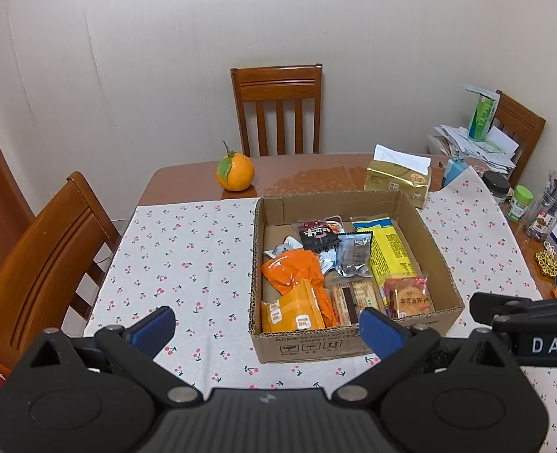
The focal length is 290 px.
Q: Looking at this photo, what's the depth of the gold tissue box @ (x=398, y=179) in inches? Reply in plain English.
A: Relative to the camera, the gold tissue box @ (x=398, y=179) sits at a depth of 20.6 inches.
Q: Can you tell if the yellow pack @ (x=391, y=248) is closer to the camera than the open cardboard box @ (x=352, y=345)? (Y/N)
A: N
Q: Checking: how far is the point at (x=252, y=220) from my camera right now in inches? Reply in plain English.
A: Along the camera's viewing axis, the point at (x=252, y=220) is 20.7 inches out.
Q: Could you check which is nearer to the camera, the point at (x=154, y=145) or the point at (x=433, y=318)? Reply in plain English.
A: In this photo, of the point at (x=154, y=145) and the point at (x=433, y=318), the one closer to the camera is the point at (x=433, y=318).
Q: How long would a straight line from the yellow pack @ (x=391, y=248) to the open cardboard box @ (x=352, y=345) be in inches? Reply in plain English.
A: Measured in 3D, the distance from the yellow pack @ (x=391, y=248) to the open cardboard box @ (x=352, y=345) is 6.8 inches.
